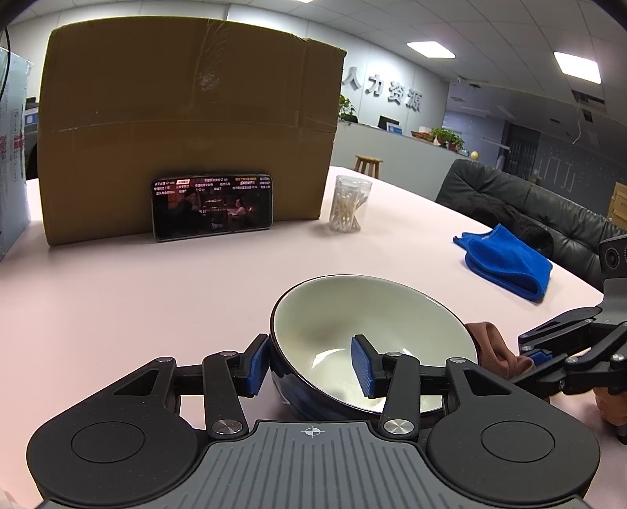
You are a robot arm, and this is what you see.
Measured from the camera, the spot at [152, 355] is 0.17 meters away.
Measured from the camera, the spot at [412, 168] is 3.29 meters away.
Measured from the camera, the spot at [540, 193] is 1.34 meters away.
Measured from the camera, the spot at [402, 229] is 0.51 meters away.
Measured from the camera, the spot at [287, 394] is 0.12 meters away.
